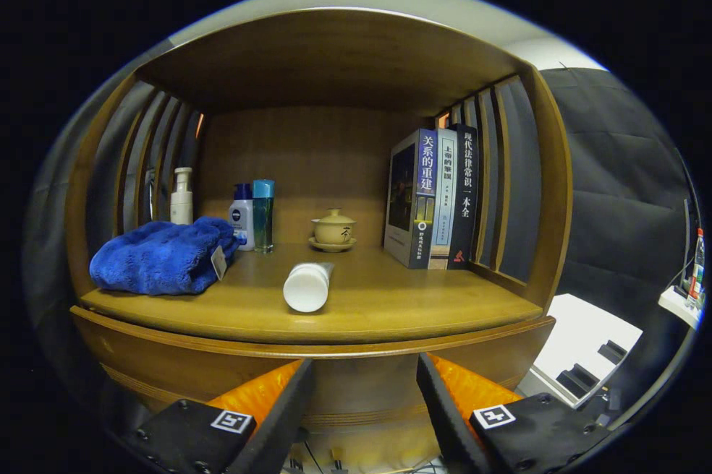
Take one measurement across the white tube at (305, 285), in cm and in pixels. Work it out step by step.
Actual size ≈ 3.6 cm
Edge pixels: (285, 281), (328, 290)
Size in the image = √((328 − 285)² + (290 − 281)²) = 44 px
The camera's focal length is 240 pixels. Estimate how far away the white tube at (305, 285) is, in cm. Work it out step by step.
Distance = focal length × actual size / size in the image = 240 × 3.6 / 44 = 19.6 cm
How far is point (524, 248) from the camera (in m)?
0.973
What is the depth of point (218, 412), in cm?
6.2
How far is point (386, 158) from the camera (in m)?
0.467
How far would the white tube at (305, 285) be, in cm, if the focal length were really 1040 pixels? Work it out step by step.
Distance = focal length × actual size / size in the image = 1040 × 3.6 / 44 = 85.1 cm
